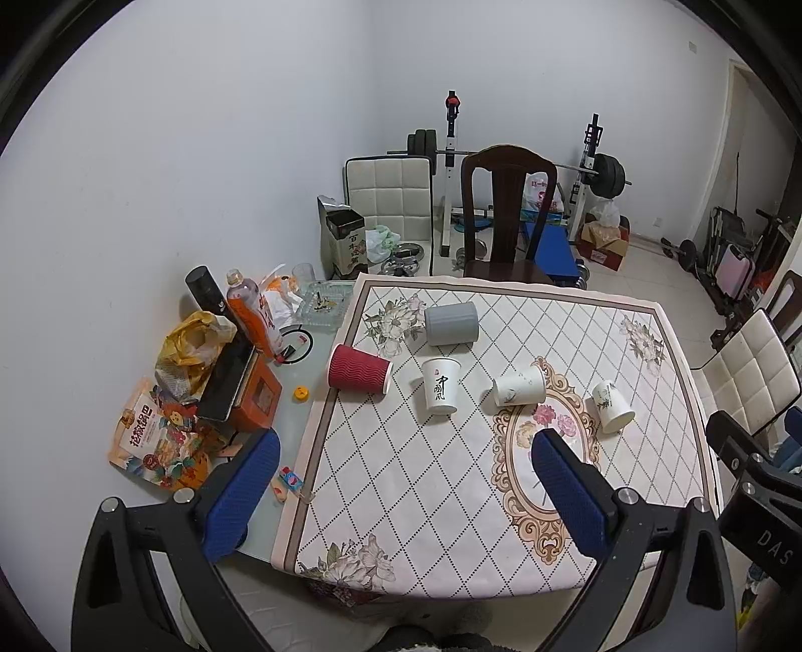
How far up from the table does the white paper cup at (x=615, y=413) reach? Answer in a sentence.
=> In this pose, the height of the white paper cup at (x=615, y=413) is 0.07 m.
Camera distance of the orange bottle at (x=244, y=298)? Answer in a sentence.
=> The distance from the camera to the orange bottle at (x=244, y=298) is 0.54 m.
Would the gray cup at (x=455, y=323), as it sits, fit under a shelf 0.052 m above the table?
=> Nope
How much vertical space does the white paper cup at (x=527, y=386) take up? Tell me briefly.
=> The white paper cup at (x=527, y=386) stands 0.07 m high.
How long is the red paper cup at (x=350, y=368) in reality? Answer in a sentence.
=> End to end, the red paper cup at (x=350, y=368) spans about 0.12 m.
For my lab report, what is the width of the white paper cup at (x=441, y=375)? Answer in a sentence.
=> The true width of the white paper cup at (x=441, y=375) is 0.06 m.
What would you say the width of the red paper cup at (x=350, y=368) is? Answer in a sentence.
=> Width-wise, the red paper cup at (x=350, y=368) comes in at 0.07 m.
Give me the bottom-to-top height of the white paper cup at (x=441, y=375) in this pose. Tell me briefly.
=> The white paper cup at (x=441, y=375) stands 0.07 m high.
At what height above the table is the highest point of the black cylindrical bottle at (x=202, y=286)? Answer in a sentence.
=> Measured up from the table, the highest point of the black cylindrical bottle at (x=202, y=286) is at 0.26 m.
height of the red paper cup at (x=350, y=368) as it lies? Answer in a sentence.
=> As it sits, the red paper cup at (x=350, y=368) is 0.08 m tall.
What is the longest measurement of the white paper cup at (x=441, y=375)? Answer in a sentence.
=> Measured end to end, the white paper cup at (x=441, y=375) is approximately 0.10 m.
